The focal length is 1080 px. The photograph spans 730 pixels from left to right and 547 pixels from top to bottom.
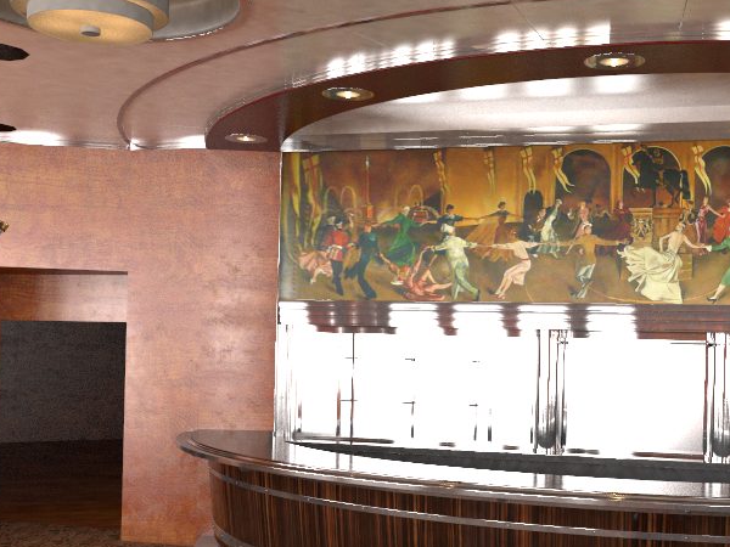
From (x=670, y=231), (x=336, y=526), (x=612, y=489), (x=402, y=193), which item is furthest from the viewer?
(x=402, y=193)

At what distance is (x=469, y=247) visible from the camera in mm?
9244

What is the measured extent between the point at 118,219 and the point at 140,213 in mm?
210

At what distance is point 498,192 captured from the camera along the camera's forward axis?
9211 mm

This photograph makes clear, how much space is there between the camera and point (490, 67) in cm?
673

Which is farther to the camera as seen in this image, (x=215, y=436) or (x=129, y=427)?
(x=129, y=427)

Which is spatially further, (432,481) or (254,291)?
(254,291)

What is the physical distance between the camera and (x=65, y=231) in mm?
9833

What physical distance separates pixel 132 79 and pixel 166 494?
3892 mm

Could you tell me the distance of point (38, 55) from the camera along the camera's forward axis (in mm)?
7037

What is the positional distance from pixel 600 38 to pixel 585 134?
279 cm

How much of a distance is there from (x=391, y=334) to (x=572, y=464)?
2.02 m

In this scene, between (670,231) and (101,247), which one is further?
(101,247)

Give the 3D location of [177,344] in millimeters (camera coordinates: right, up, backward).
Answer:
(-1684, -641, -9693)

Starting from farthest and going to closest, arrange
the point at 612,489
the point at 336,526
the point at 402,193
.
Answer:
1. the point at 402,193
2. the point at 336,526
3. the point at 612,489

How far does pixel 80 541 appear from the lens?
31.6 ft

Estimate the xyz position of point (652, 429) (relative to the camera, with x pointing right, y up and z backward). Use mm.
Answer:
(2395, -1299, -8856)

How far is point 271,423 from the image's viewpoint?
960 cm

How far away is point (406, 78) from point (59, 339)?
1495 centimetres

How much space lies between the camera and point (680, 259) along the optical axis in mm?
8702

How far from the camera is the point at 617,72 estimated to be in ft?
22.1

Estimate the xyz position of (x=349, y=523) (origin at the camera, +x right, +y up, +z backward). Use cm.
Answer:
(-10, -157, -668)

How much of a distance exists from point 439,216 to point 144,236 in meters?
2.70
